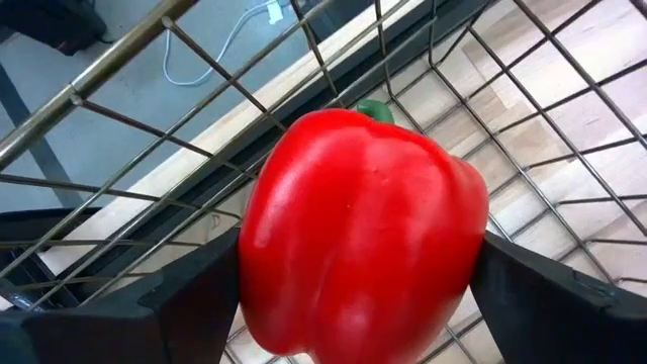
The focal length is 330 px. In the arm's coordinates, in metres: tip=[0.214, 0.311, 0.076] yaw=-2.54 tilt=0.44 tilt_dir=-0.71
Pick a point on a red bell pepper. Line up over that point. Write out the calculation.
Red bell pepper: at (365, 233)
Going straight down, the gripper lands at: (356, 242)
Gap right in the image ≈ 0.003 m
Gap up in the image ≈ 0.006 m
Image right, in the arm's axes = (cos(yaw), sin(yaw)) = (cos(-2.54), sin(-2.54)) = (-0.824, -0.566)
Image up, in the arm's axes = (-sin(yaw), cos(yaw)) = (0.566, -0.824)
Move = gap right * image right + gap up * image up = 0.003 * (-0.824, -0.566) + 0.006 * (0.566, -0.824) = (0.001, -0.007) m
New position = tip + move = (0.214, 0.311) + (0.001, -0.007) = (0.215, 0.304) m
Length of the move = sqrt(0.001^2 + (-0.007)^2) = 0.007 m
Lined up already (within 0.02 m)? 0.007 < 0.02, so yes
